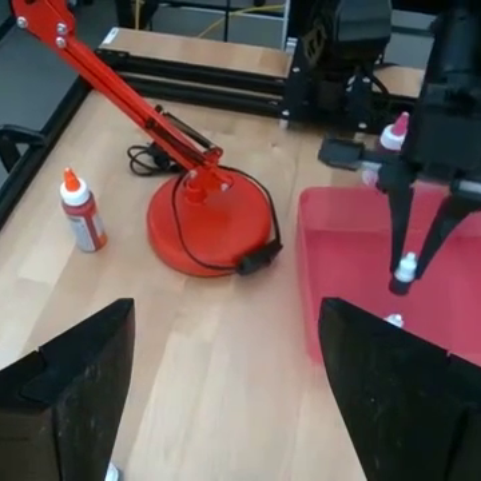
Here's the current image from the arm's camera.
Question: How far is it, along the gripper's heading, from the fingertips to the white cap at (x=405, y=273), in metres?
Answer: 0.233 m

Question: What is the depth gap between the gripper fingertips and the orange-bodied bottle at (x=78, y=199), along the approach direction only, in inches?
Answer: 13.1 in

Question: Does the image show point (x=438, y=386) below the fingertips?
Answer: yes

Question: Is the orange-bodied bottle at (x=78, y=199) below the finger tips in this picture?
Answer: no

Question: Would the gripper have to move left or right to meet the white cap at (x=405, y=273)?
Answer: right

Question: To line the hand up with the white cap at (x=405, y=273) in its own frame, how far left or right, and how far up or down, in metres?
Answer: right by 0.167 m; down by 0.089 m

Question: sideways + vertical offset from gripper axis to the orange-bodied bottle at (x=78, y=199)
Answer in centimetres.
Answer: left by 12.6 cm; down by 5.2 cm

